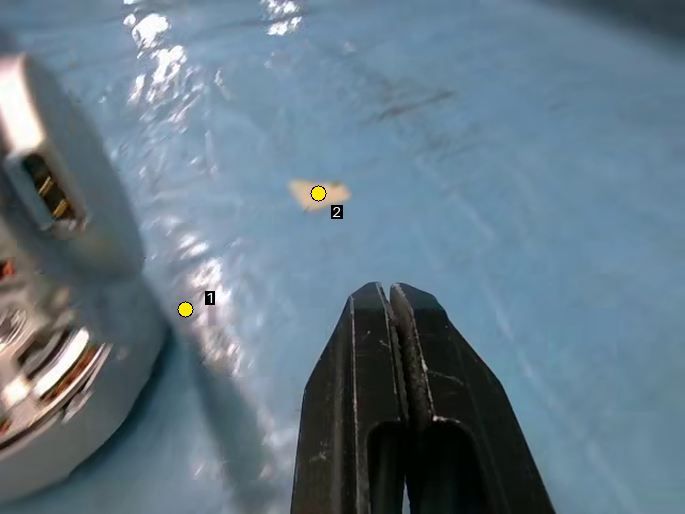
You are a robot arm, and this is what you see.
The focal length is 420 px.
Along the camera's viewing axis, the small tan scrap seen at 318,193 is 219 mm out.
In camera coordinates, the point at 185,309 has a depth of 177 mm.
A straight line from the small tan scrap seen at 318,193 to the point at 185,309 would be 88 mm long.
